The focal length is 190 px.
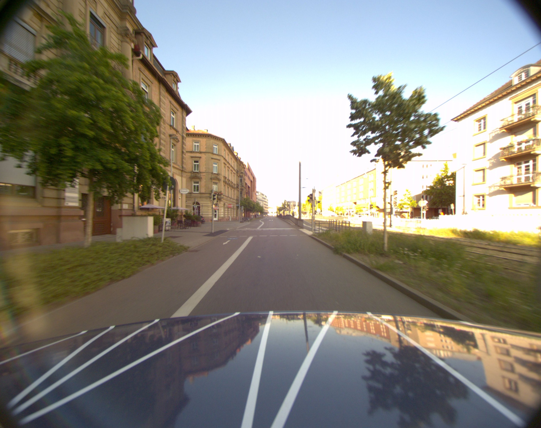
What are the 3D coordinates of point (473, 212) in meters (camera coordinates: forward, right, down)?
(24.40, 25.92, -0.52)

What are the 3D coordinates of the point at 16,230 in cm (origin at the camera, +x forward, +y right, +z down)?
(753, -1010, 58)

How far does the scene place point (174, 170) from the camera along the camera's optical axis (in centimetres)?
1939

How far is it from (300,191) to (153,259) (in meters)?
18.3

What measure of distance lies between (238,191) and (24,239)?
45288mm

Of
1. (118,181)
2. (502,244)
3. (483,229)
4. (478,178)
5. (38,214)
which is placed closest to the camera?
(118,181)

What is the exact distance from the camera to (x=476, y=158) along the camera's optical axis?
24259 millimetres

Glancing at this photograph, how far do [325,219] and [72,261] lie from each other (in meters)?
44.9

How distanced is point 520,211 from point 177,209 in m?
34.8

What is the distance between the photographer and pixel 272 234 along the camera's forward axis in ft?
48.4

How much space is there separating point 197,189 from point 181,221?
1925cm

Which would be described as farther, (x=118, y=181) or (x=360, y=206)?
(x=360, y=206)

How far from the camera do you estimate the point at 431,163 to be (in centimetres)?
4971

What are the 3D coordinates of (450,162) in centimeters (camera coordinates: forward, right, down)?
(4952, 4663, -1386)

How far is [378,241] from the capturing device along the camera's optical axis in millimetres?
8036

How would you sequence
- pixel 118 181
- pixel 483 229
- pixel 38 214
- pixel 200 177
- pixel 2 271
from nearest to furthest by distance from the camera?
pixel 2 271 < pixel 118 181 < pixel 38 214 < pixel 483 229 < pixel 200 177

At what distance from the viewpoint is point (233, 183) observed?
4698 cm

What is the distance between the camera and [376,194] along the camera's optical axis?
64152mm

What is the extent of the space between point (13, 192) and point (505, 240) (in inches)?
925

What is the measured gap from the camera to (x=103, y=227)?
11960 millimetres

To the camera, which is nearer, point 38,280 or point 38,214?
point 38,280

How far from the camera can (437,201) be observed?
150ft

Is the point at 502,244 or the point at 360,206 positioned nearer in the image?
the point at 502,244
